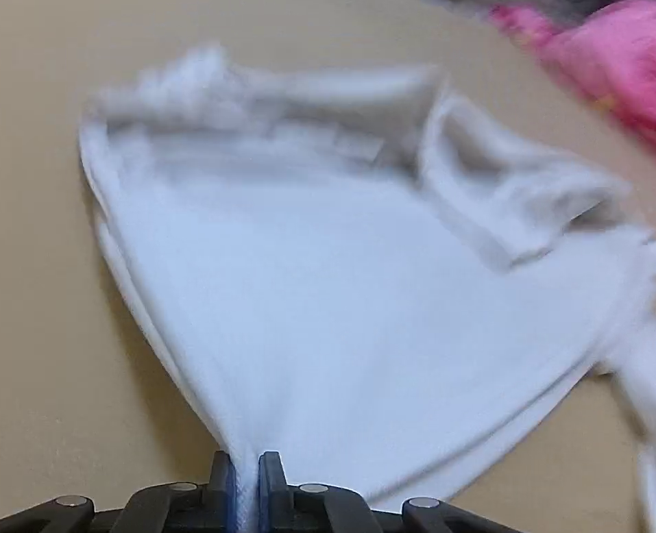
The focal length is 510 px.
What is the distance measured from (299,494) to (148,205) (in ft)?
0.72

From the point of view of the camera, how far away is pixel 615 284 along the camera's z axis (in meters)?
0.34

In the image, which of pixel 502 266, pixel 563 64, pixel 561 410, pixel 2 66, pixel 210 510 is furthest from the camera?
pixel 563 64

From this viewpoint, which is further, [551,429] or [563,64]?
[563,64]

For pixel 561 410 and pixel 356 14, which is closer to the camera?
pixel 561 410

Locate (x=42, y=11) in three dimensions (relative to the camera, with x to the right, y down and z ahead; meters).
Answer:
(-0.394, -0.395, 0.596)

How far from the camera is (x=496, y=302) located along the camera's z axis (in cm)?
27.8

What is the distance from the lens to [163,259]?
0.813 feet

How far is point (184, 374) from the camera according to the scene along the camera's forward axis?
18.7 cm

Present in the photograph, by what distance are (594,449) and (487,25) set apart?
1.31m

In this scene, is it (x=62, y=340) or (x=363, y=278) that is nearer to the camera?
(x=62, y=340)

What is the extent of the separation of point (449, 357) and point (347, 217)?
4.14 inches

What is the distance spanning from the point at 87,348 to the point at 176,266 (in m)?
0.06

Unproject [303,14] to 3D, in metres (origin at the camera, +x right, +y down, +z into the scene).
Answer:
(-0.027, -0.428, 0.788)

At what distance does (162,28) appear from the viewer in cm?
58.6

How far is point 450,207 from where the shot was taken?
1.062ft

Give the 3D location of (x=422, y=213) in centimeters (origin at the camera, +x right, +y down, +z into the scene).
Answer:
(6.1, -3.5, 32.3)

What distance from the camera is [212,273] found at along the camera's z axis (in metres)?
0.25

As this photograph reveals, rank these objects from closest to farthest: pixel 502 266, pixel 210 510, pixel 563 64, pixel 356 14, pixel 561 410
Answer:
pixel 210 510, pixel 561 410, pixel 502 266, pixel 356 14, pixel 563 64

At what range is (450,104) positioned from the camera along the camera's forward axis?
363mm

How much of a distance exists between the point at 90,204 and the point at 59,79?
0.23m

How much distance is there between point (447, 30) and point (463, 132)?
2.561 ft

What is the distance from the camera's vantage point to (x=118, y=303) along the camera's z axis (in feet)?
0.80
